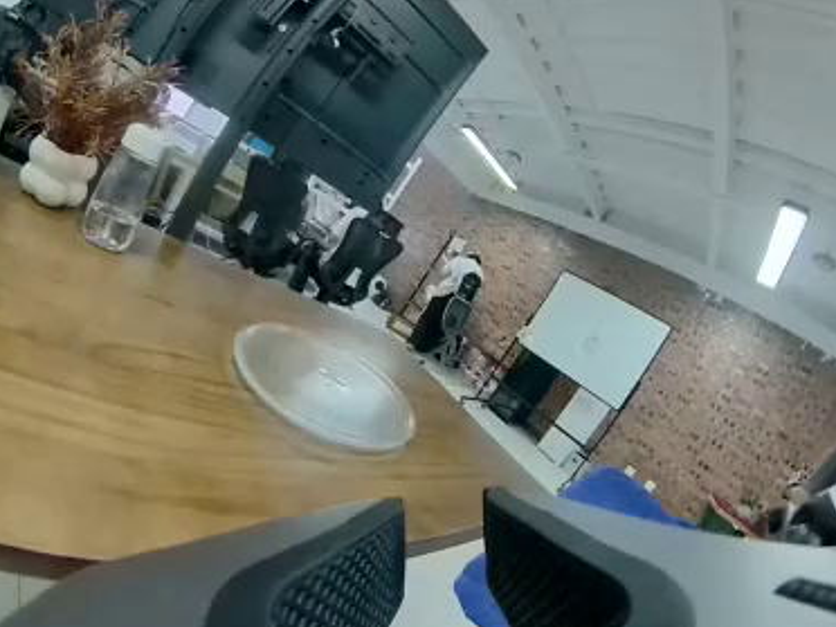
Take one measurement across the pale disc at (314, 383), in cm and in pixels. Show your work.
Actual size ≈ 24.8 cm
Edges: (234, 344), (413, 433)
Size in pixels = √((413 - 234)² + (433 - 344)²) = 200 px
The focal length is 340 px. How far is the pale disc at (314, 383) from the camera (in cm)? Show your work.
Depth = focal length · actual size / size in pixels = 340 · 24.8 / 200 = 42.2 cm
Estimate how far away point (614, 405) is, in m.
2.70
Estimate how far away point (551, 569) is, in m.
0.07
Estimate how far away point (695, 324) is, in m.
3.12
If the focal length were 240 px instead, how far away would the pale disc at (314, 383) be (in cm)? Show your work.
Depth = focal length · actual size / size in pixels = 240 · 24.8 / 200 = 29.8 cm
